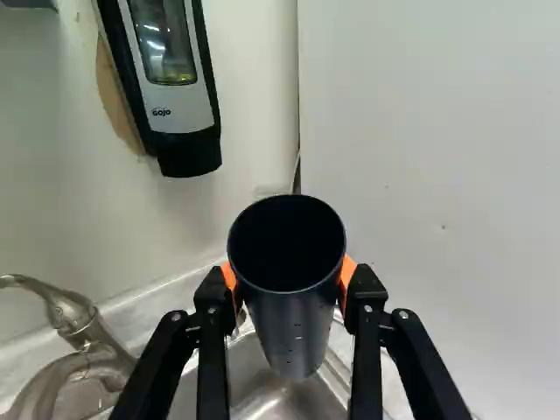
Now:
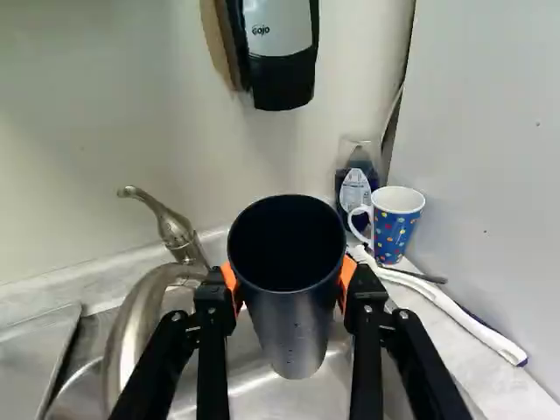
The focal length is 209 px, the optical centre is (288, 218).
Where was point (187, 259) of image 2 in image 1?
[87, 344]
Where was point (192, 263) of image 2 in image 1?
[93, 349]
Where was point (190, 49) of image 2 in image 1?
[86, 118]
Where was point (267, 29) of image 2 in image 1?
[168, 111]
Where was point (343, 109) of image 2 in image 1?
[254, 167]
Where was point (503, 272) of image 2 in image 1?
[390, 294]
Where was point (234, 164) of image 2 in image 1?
[146, 224]
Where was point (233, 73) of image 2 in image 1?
[138, 140]
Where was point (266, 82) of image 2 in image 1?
[172, 154]
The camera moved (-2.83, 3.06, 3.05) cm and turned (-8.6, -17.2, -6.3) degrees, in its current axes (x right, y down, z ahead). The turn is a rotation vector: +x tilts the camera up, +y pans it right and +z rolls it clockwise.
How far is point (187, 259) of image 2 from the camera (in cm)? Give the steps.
In image 1: (87, 344)
Lens distortion: too large to triangulate
Estimated depth ≈ 32.5 cm
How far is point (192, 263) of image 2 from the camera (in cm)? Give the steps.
In image 1: (93, 349)
Lens distortion: too large to triangulate
Estimated depth ≈ 32.6 cm
